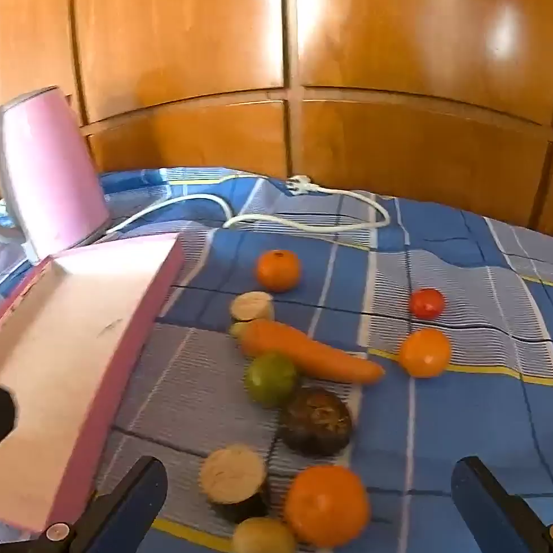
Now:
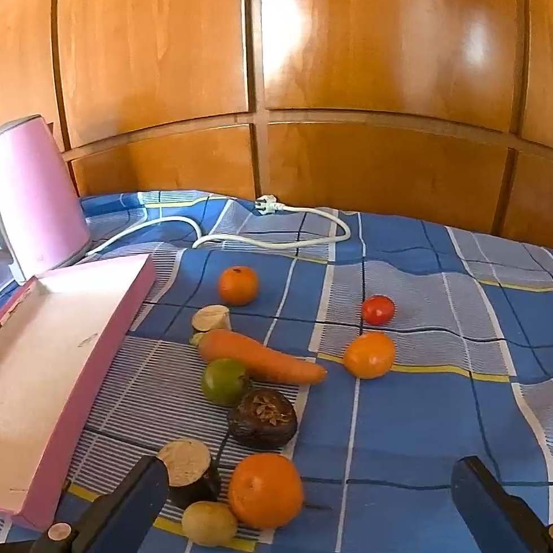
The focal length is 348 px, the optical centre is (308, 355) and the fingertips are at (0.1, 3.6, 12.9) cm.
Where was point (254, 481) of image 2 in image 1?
[318, 499]
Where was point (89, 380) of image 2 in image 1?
[116, 372]
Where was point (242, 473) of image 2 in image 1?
[300, 486]
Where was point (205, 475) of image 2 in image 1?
[260, 489]
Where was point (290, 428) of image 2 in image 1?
[347, 433]
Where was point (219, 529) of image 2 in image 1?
[276, 547]
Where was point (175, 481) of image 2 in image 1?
[225, 497]
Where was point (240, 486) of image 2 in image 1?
[297, 501]
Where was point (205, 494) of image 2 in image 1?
[258, 509]
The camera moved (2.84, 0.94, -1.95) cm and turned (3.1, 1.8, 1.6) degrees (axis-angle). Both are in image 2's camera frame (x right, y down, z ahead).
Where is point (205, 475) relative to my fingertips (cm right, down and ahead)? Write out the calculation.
Same point in image 1: (260, 489)
Lens distortion: too large to triangulate
Depth by eye ≈ 16.8 cm
Right of the camera ≈ -5.4 cm
Down from the camera ≈ 6.2 cm
Offset = (right, down, depth) - fingertips = (-5.4, 6.2, 16.8) - (0.1, 3.6, 12.9) = (-5.5, 2.6, 3.9) cm
Between the fingers? no
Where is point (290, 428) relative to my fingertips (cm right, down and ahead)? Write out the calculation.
Same point in image 1: (347, 433)
Lens distortion: small
Without the rotation = (347, 433) rotated by (-3.1, -1.8, -1.6) degrees = (339, 452)
Shift in x = 339 - 290 = 49 px
Pixels from centre = 339 - 308 = 31 px
Depth = (focal length * move right - pixels from centre * move ahead) / shift = (348 * 2.84 - 31 * (-1.95)) / 49 = (988.32 - (-60.45)) / 49 = 1048.77 / 49 = 21.4 cm
Right of the camera = (x - centre x) * depth / focal length = (290 - 308) * 21.4 / 348 = -1.1 cm
Down from the camera = (y - centre y) * depth / focal length = (428 - 355) * 21.4 / 348 = 4.5 cm
Offset = (right, down, depth) - fingertips = (-1.1, 4.5, 21.4) - (0.1, 3.6, 12.9) = (-1.2, 0.9, 8.5) cm
Between the fingers? no
